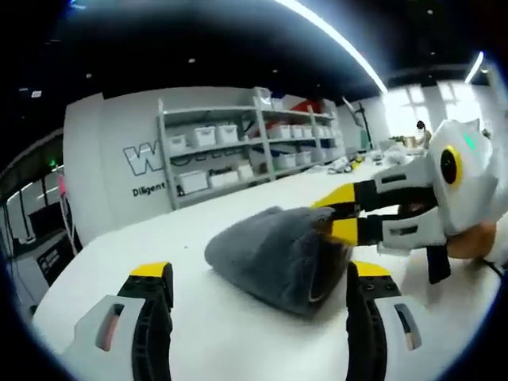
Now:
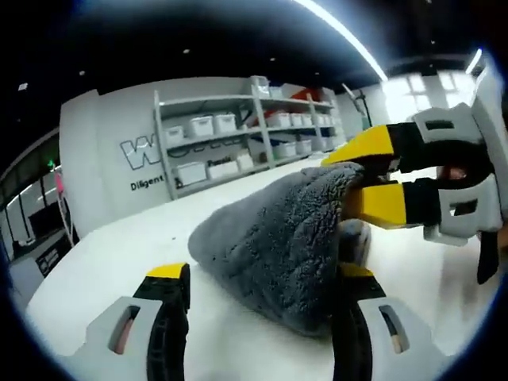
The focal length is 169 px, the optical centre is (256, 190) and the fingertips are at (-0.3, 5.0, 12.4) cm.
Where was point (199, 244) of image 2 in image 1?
[216, 255]
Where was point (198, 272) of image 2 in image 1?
[213, 277]
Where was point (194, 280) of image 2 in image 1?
[210, 283]
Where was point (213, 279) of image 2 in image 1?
[226, 281]
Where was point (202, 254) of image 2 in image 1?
[219, 262]
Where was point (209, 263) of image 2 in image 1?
[224, 269]
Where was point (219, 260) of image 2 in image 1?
[232, 267]
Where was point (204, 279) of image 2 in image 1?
[218, 282]
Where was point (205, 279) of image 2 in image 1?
[220, 282]
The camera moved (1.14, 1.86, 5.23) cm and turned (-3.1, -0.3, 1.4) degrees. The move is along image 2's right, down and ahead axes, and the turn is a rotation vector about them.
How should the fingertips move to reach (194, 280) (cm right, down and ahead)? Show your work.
In image 1: (210, 283)
Lens distortion: too large to triangulate
Depth by eye ≈ 18.1 cm
Right of the camera ≈ -7.8 cm
Down from the camera ≈ 11.4 cm
From the fingertips = (right, down, depth) - fingertips = (-7.8, 11.4, 18.1) - (-0.3, 5.0, 12.4) = (-7.5, 6.4, 5.7) cm
If I closed now, would that point be between the fingertips? no
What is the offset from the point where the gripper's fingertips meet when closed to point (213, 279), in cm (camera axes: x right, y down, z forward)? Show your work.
In image 1: (226, 281)
Lens distortion: too large to triangulate
Depth by eye ≈ 17.8 cm
Right of the camera ≈ -5.3 cm
Down from the camera ≈ 10.8 cm
From the fingertips = (right, down, depth) - fingertips = (-5.3, 10.8, 17.8) - (-0.3, 5.0, 12.4) = (-5.0, 5.8, 5.4) cm
If I closed now, would that point be between the fingertips? no
